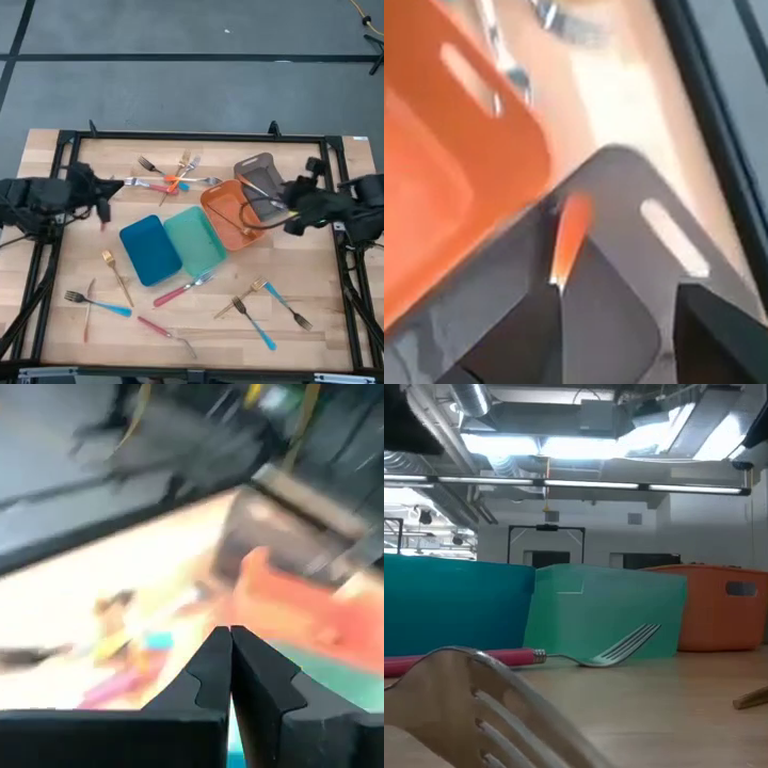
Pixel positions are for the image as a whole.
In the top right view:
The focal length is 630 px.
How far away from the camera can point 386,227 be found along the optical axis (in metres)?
0.35

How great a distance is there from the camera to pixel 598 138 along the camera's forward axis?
17.64 inches

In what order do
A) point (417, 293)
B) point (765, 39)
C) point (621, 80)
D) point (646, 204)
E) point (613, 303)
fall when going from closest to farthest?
point (417, 293), point (646, 204), point (613, 303), point (621, 80), point (765, 39)

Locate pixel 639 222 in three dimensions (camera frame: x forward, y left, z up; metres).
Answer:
(0.368, -0.036, -0.018)

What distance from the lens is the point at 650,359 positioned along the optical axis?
1.303 feet

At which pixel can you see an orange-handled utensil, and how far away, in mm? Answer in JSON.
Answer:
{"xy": [565, 243], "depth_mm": 378}

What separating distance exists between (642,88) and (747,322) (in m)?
0.41

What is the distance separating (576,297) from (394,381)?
120 millimetres

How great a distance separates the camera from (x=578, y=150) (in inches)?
17.20

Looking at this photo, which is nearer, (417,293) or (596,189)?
(417,293)

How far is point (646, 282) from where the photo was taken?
39.2 centimetres

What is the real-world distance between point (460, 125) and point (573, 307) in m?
0.13

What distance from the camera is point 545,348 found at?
80mm

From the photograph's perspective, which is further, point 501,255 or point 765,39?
point 765,39

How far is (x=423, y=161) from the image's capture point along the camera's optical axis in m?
0.37

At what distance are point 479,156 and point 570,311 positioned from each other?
10.8 cm

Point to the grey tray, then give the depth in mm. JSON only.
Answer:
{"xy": [615, 311], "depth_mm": 396}

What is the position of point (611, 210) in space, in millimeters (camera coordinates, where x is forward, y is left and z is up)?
(368, -20, -11)

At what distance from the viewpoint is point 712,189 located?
489 mm
